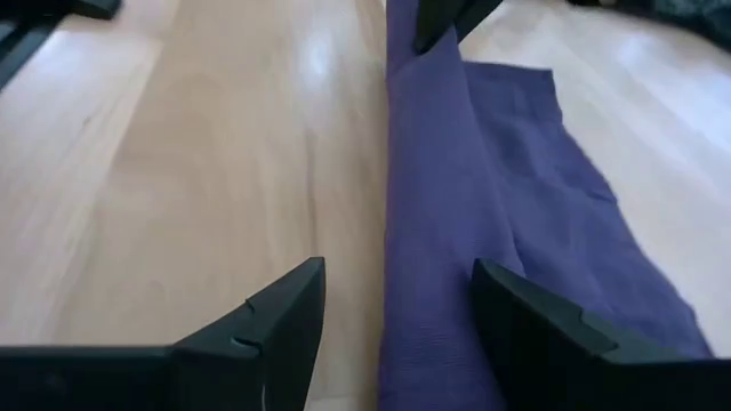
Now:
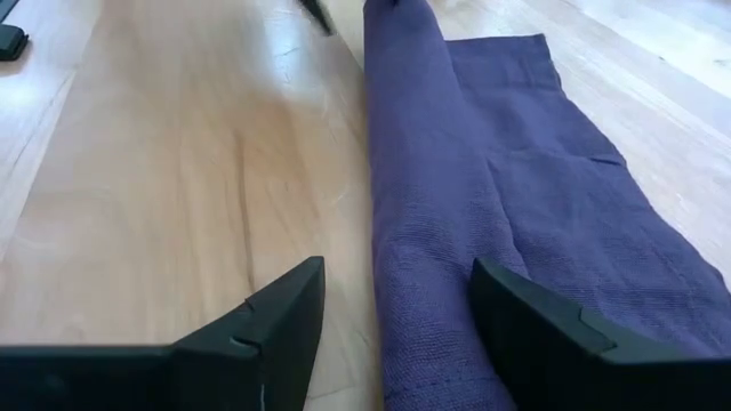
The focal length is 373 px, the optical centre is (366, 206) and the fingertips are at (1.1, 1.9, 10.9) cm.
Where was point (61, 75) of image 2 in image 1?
[149, 44]
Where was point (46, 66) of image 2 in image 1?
[136, 32]
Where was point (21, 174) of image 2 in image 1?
[112, 128]
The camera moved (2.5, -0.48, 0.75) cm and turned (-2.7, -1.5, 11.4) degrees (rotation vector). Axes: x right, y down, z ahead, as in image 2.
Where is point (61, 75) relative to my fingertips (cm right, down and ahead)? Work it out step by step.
Match in image 1: (149, 44)
Lens distortion: small
Corrected for the turn = (149, 44) rotated by (2.7, 1.5, -11.4) degrees = (129, 71)
Shift in x = 129 - 61 = 68 px
Pixels from centre = 129 - 366 = -237 px
Depth = (focal length * move right - pixels from centre * move ahead) / shift = (373 * 2.5 - (-237) * 0.75) / 68 = (932.5 - (-177.75)) / 68 = 1110.25 / 68 = 16.3 cm
Right of the camera: about -13.5 cm
Down from the camera: about -5.8 cm
From the fingertips = (right, down, depth) - fingertips = (-13.5, -5.8, 16.3) - (1.1, 1.9, 10.9) = (-14.6, -7.7, 5.4) cm
Would closing now pinch that exact spot? no
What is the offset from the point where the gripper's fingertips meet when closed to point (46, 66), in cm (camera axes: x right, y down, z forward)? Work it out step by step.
Match in image 1: (136, 32)
Lens distortion: small
Corrected for the turn = (136, 32) rotated by (2.7, 1.5, -11.4) degrees = (113, 62)
Shift in x = 113 - 46 = 67 px
Pixels from centre = 113 - 366 = -253 px
Depth = (focal length * move right - pixels from centre * move ahead) / shift = (373 * 2.5 - (-253) * 0.75) / 67 = (932.5 - (-189.75)) / 67 = 1122.25 / 67 = 16.8 cm
Right of the camera: about -14.6 cm
Down from the camera: about -6.3 cm
From the fingertips = (right, down, depth) - fingertips = (-14.6, -6.3, 16.8) - (1.1, 1.9, 10.9) = (-15.7, -8.2, 5.9) cm
Would closing now pinch that exact spot? no
